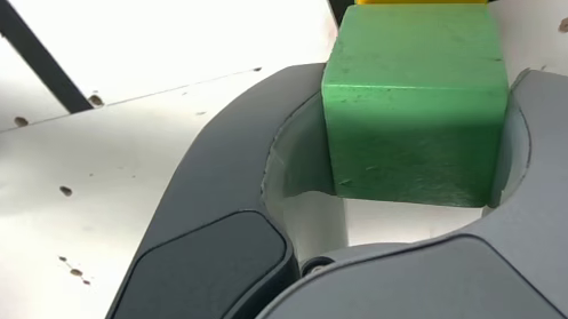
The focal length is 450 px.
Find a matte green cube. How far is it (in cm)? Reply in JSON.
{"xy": [415, 84], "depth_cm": 9.4}
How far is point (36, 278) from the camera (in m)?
0.423
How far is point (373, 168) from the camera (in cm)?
10.7
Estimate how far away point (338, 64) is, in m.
0.103
